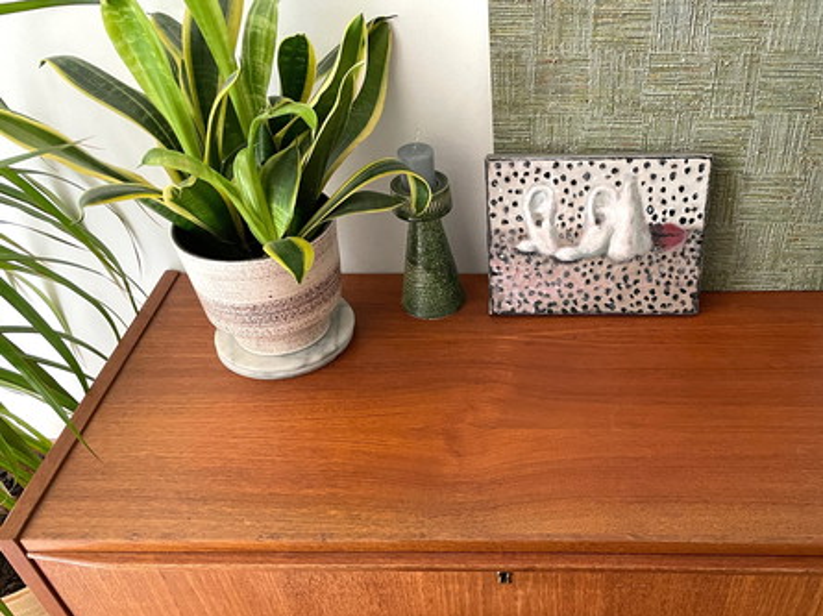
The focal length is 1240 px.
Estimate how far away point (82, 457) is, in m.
1.186
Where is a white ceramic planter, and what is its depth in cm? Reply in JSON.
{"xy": [274, 311], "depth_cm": 120.8}
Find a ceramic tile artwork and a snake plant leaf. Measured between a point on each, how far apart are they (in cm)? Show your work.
Ceramic tile artwork: at (596, 234), depth ≈ 127.3 cm
Snake plant leaf: at (350, 115), depth ≈ 122.1 cm
Difference across the image ≈ 26.8 cm
Depth difference = 127.3 - 122.1 = 5.2 cm
Total distance = √(difference across the image² + depth difference²) = √(26.8² + 5.2²) = 27.3 cm
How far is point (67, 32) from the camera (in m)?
1.259
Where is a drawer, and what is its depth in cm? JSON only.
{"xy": [522, 598], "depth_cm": 115.5}
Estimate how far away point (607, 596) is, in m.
1.149
